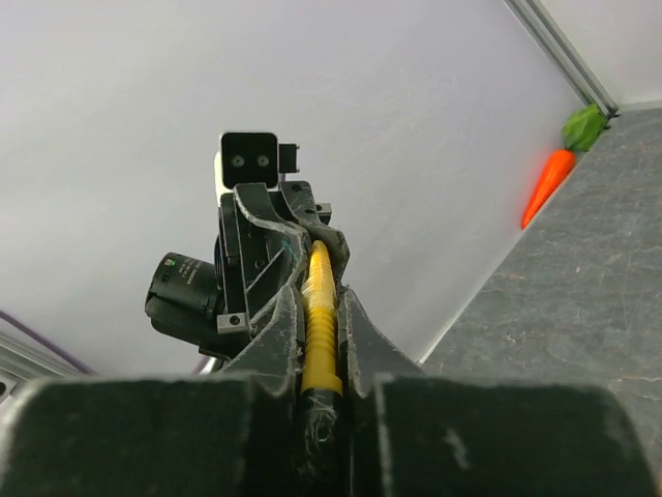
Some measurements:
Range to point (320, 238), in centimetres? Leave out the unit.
18.2
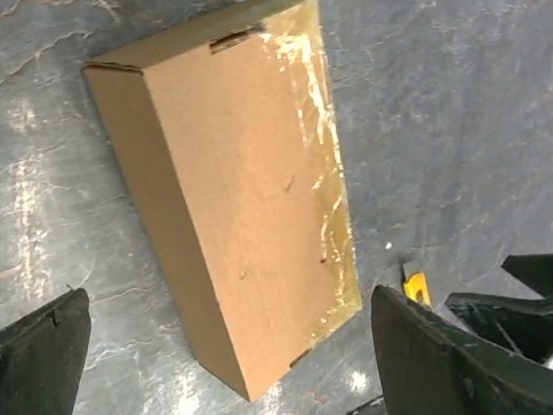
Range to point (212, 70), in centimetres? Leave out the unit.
20.4
